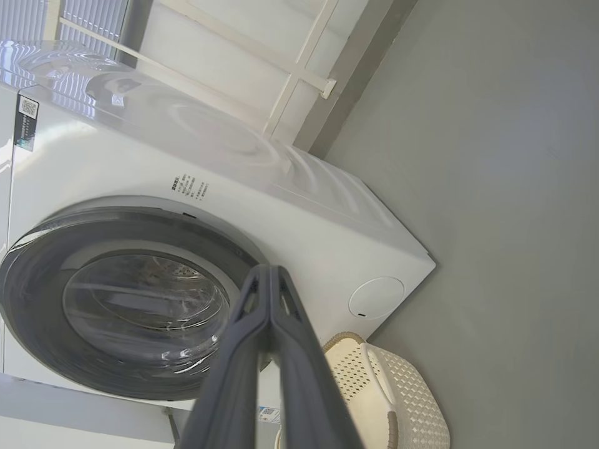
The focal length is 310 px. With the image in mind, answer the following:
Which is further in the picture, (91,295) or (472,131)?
(472,131)

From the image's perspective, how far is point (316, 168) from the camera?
2.248 feet

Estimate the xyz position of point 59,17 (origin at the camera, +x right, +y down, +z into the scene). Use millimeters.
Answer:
(-762, -665, 858)

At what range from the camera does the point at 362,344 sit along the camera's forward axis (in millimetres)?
499

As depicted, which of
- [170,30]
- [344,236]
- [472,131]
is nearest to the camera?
[344,236]

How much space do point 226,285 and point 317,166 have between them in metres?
0.366

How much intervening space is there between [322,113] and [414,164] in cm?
51.5

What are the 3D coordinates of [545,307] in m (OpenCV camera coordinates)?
(0.308, 0.104, 0.415)

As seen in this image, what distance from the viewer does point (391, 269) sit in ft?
1.814

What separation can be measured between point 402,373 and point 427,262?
0.190 metres

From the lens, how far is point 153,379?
1.936 ft

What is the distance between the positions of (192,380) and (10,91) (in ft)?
1.892

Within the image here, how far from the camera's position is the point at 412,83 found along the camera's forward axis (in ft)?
2.847

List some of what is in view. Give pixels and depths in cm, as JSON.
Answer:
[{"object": "door", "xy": [29, 299], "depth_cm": 42.5}]

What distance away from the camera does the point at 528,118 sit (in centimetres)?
52.4

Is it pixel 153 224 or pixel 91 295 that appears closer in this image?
pixel 153 224

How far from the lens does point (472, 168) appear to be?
0.593 meters

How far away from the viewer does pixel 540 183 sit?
474 mm
